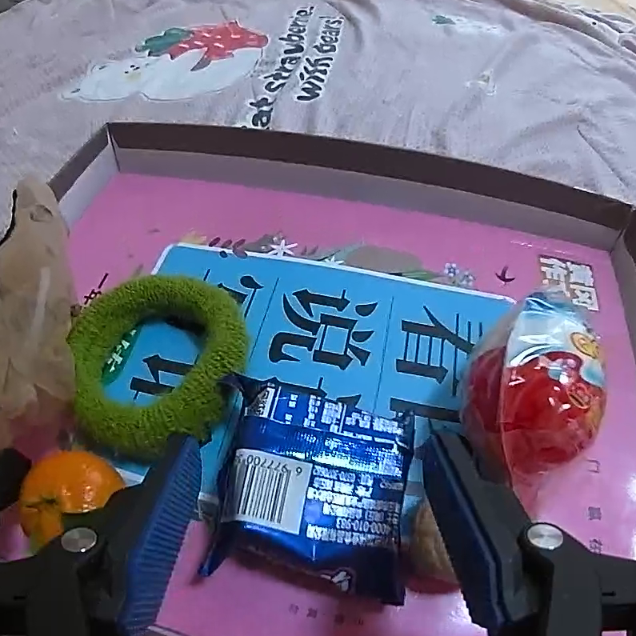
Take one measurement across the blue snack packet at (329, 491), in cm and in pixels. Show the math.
Physical size ~ 5.4 cm
Opposite edges: (218, 475), (402, 503)
Size in the image = sqrt((402 - 218)**2 + (503 - 475)**2) = 186 px
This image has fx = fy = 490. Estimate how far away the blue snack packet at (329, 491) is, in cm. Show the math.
Depth = focal length * physical size / size in the image = 490 * 5.4 / 186 = 14.2 cm
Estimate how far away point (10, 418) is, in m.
0.127
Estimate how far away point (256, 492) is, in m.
0.129
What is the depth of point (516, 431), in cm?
12.8
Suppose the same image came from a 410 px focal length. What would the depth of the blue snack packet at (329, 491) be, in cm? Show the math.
Depth = focal length * physical size / size in the image = 410 * 5.4 / 186 = 11.9 cm
